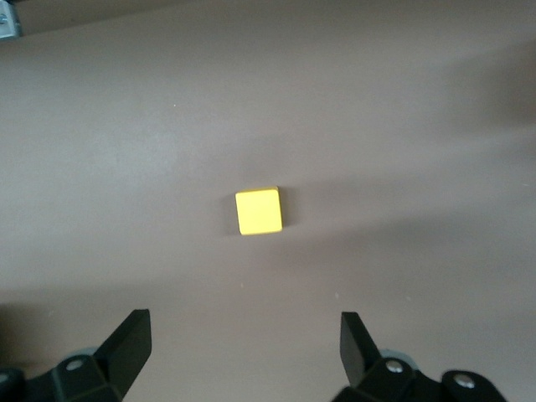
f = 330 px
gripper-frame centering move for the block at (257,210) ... 0.2 cm left, then 2.6 cm up
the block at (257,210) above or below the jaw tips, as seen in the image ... above
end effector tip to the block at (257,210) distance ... 21.6 cm
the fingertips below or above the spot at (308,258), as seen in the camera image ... below
